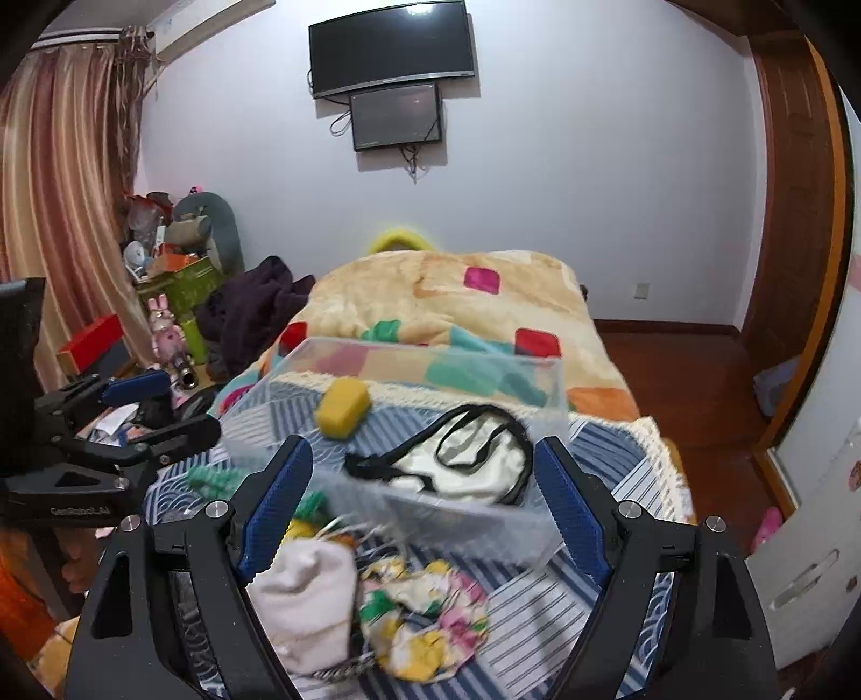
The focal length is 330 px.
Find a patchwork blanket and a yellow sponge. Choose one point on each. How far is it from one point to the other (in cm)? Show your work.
Patchwork blanket: at (447, 291), depth ≈ 70.3 cm
Yellow sponge: at (343, 405), depth ≈ 30.2 cm
Offset in the image plane ≈ 22.7 cm
Depth offset = 70.3 - 30.2 = 40.1 cm
Straight-line distance = √(offset in the image plane² + depth offset²) = √(22.7² + 40.1²) = 46.1 cm
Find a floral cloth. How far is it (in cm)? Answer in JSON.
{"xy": [425, 620], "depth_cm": 15.5}
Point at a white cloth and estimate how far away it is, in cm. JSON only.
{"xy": [302, 598], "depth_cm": 13.7}
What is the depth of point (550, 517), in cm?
14.7
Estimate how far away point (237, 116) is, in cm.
117.7
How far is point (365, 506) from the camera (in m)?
0.190
